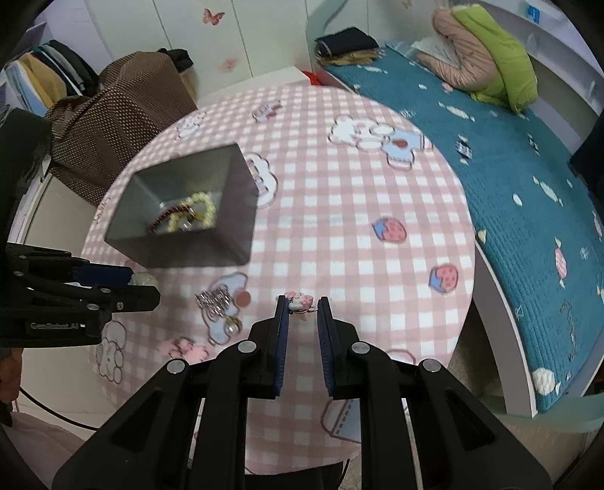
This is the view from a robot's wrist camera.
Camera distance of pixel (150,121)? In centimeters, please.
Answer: 55.0 centimeters.
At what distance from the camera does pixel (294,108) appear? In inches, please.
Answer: 12.7 inches.
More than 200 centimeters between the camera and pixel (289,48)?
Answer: No.
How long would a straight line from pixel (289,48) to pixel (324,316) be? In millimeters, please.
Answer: 1534 millimeters.
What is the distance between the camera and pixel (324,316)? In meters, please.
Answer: 0.103 meters.
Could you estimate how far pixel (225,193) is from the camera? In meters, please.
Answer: 0.168 meters.
